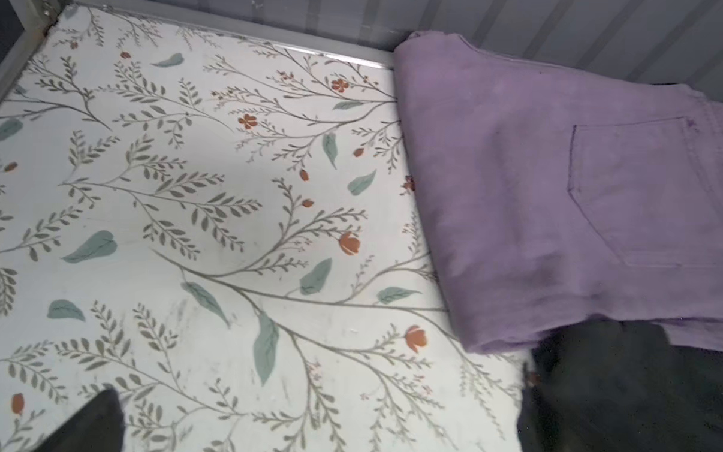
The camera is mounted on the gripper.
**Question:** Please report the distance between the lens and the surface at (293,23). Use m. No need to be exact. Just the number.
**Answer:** 0.40

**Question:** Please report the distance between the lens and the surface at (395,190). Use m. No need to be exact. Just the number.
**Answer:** 0.33

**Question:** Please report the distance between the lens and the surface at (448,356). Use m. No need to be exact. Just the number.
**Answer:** 0.28

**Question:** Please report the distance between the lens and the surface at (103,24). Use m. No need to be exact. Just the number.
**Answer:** 0.33

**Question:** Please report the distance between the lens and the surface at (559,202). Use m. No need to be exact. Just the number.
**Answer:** 0.33

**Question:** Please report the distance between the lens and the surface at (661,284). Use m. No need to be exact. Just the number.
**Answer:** 0.32

